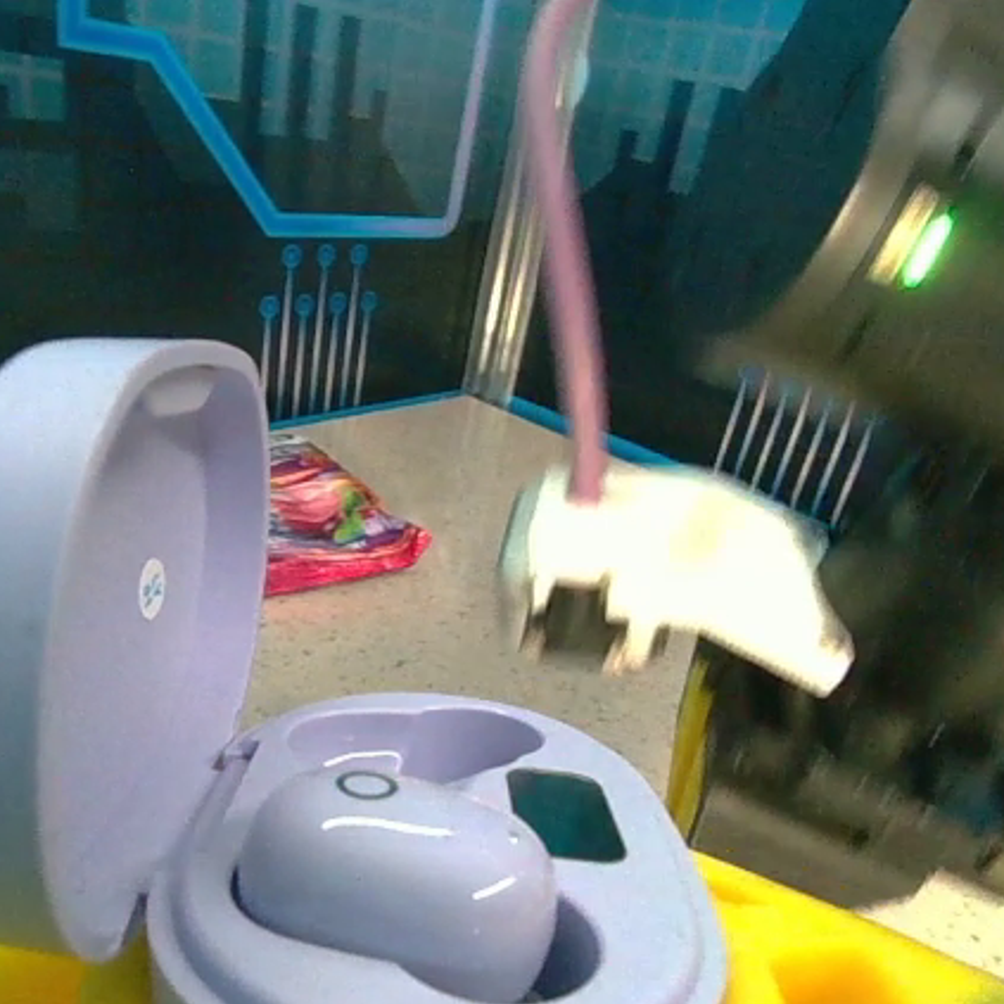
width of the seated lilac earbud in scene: 1.2 cm.
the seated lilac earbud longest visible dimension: 2.0 cm.
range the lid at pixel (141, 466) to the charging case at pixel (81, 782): 2.4 cm.
